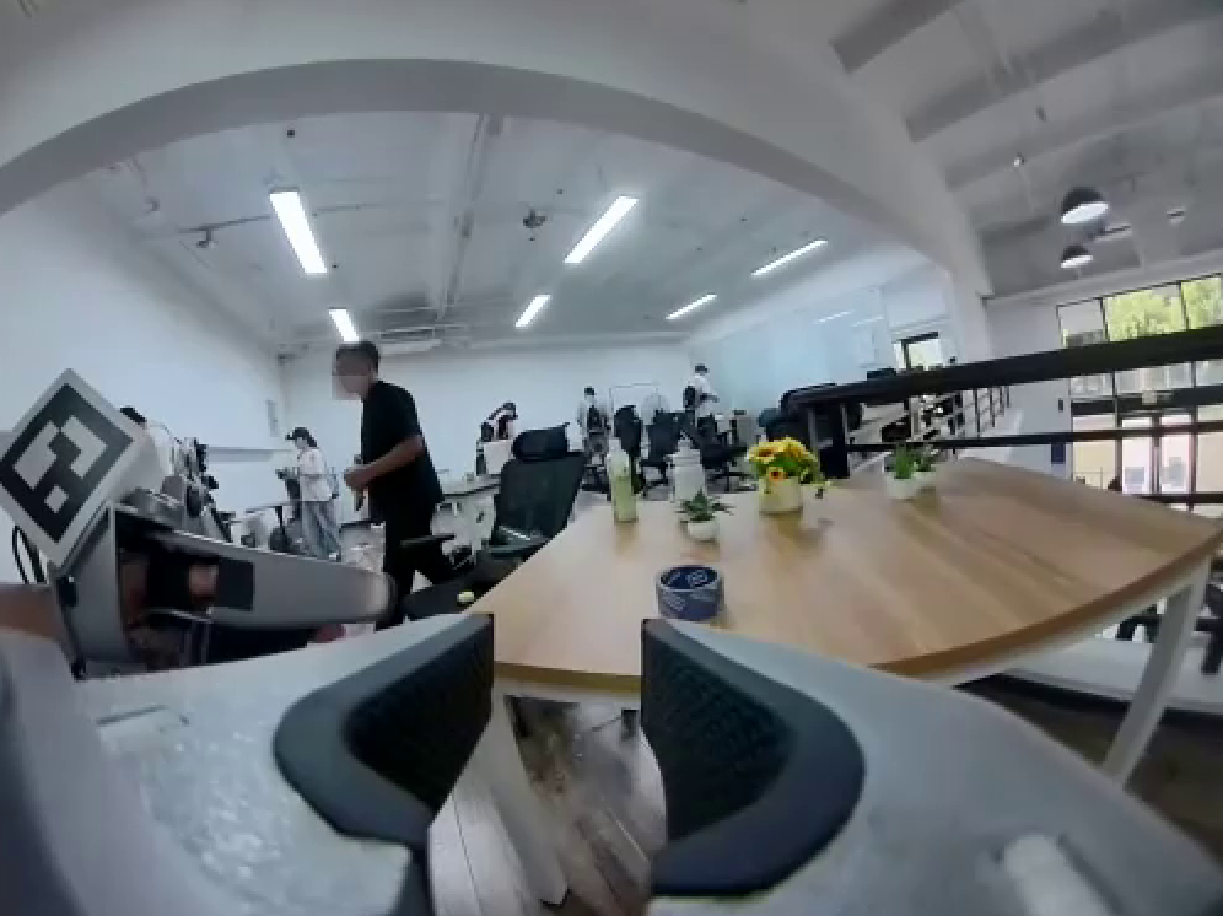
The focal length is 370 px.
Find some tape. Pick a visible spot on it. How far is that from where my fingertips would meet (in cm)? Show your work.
Where the fingertips would meet: at (550, 617), depth ≈ 10.7 cm
Tape: at (693, 593), depth ≈ 42.7 cm
Forward = object depth - fingertip depth = 42.7 - 10.7 = 32.0 cm
Right of the fingertips ≈ 15.5 cm
Down from the fingertips ≈ 13.2 cm
Total distance = √(forward² + right² + down²) = √(32.0² + 15.5² + 13.2²) = 37.9 cm
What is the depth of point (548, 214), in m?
3.692
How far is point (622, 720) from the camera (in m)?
1.094
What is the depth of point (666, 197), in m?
3.611
